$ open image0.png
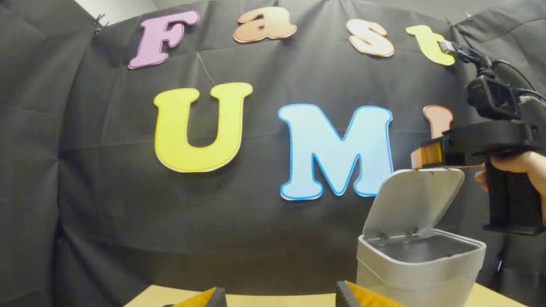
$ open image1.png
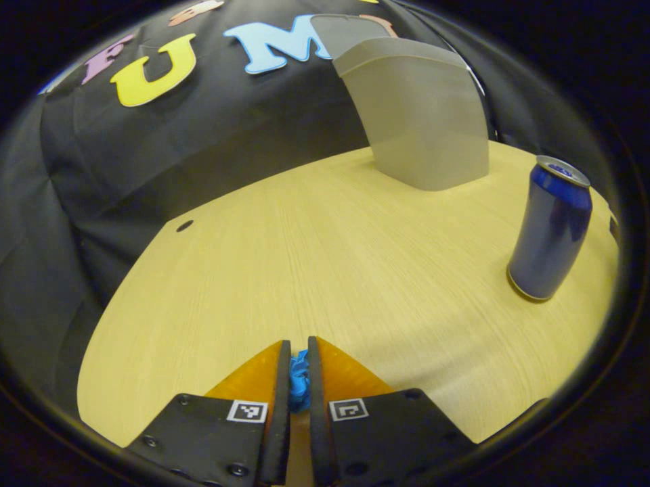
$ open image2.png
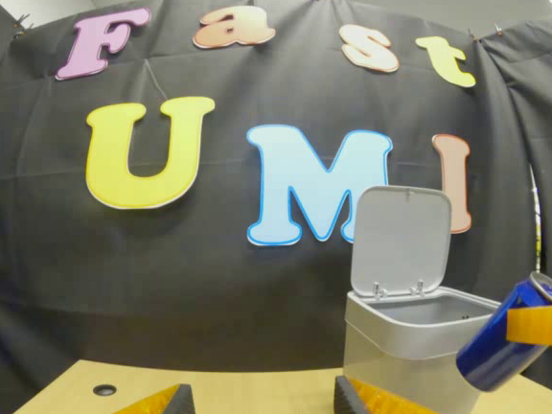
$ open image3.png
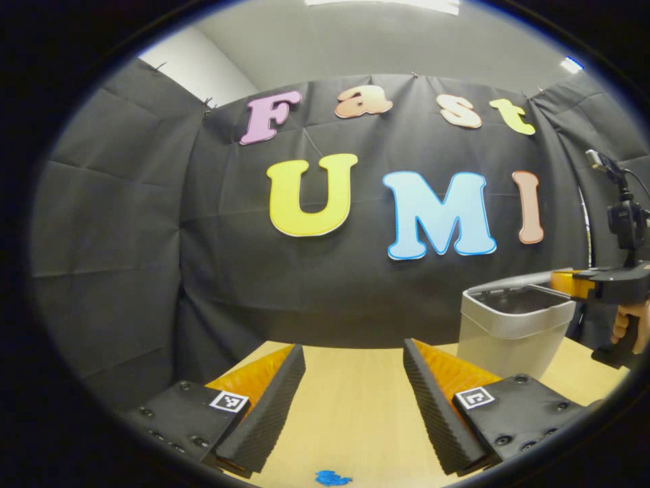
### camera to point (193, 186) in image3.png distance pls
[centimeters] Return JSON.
{"answer_cm": 96.0}

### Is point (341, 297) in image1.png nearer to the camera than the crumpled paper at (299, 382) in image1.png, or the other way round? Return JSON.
{"answer": "crumpled paper at (299, 382) in image1.png"}

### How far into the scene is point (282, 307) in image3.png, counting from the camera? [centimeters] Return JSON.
{"answer_cm": 79.7}

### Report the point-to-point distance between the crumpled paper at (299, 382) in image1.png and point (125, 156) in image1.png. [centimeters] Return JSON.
{"answer_cm": 86.3}

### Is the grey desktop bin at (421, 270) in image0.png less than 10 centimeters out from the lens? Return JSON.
{"answer": false}

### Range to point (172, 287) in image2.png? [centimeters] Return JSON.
{"answer_cm": 70.6}

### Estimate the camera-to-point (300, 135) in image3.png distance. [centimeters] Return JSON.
{"answer_cm": 82.4}

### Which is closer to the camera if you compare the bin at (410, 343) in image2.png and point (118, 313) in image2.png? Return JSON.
{"answer": "bin at (410, 343) in image2.png"}

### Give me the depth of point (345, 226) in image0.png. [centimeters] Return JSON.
{"answer_cm": 71.1}

